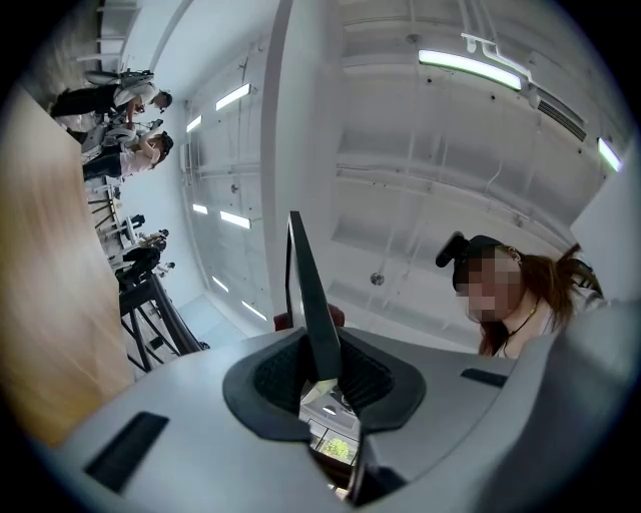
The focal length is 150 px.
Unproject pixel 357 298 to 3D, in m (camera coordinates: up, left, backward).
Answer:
(-0.952, -0.838, -3.215)

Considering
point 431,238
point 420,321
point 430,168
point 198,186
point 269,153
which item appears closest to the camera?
point 269,153

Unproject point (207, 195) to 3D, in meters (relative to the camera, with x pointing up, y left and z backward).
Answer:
(2.020, 3.796, -4.349)

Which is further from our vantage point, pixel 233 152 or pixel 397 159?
pixel 233 152

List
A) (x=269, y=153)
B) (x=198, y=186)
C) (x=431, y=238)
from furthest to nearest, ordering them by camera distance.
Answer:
(x=198, y=186) → (x=431, y=238) → (x=269, y=153)

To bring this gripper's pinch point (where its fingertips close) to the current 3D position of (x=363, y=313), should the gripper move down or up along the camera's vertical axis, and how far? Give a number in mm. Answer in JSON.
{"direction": "down", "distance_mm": 1291}

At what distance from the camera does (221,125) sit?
2.92 metres

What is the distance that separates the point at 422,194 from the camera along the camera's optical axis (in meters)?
1.83

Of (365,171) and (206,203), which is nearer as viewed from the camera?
(365,171)

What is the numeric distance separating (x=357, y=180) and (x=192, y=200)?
5.35m

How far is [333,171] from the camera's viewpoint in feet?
7.13

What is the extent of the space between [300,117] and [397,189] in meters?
1.57

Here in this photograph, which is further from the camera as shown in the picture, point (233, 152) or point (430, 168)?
point (233, 152)

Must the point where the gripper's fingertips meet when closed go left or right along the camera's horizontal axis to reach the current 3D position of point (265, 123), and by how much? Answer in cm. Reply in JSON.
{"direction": "left", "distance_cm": 50.3}

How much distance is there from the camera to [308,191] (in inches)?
73.14

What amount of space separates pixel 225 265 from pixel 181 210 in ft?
8.20

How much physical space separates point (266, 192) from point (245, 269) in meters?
3.94

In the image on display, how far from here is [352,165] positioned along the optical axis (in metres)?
2.12

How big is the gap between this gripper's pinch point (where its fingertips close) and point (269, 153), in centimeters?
157.9

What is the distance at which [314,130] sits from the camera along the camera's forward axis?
1535 mm

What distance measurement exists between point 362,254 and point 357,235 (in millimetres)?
372

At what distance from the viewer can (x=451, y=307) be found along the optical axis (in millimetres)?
2187

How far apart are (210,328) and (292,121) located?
6308 millimetres

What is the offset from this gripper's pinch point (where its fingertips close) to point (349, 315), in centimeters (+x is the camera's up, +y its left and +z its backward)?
(-142.8, -73.2, -343.8)

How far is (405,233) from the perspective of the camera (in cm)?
219.1

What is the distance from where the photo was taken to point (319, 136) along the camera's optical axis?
1.65m

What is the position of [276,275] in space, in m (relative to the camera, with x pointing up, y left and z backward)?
(-0.256, 0.529, -1.874)
